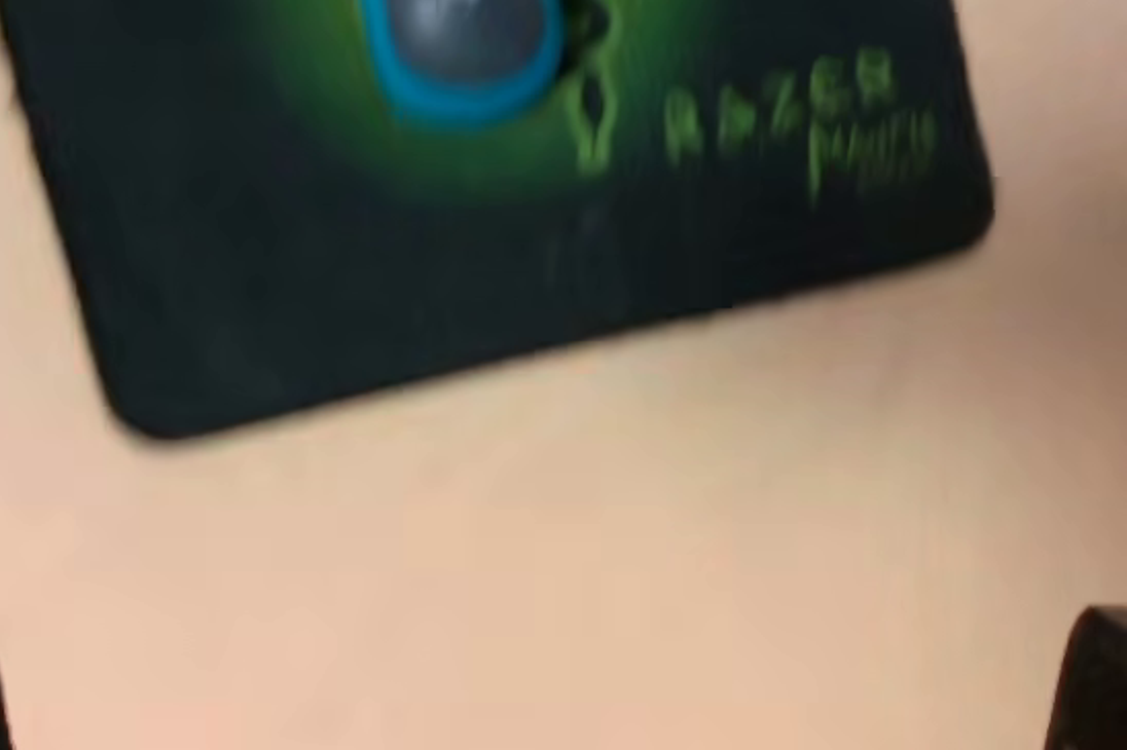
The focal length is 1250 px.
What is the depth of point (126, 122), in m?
0.37
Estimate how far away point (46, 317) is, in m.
0.37
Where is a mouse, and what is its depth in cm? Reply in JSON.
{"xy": [461, 15], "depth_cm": 36.7}
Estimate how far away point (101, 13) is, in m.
0.37
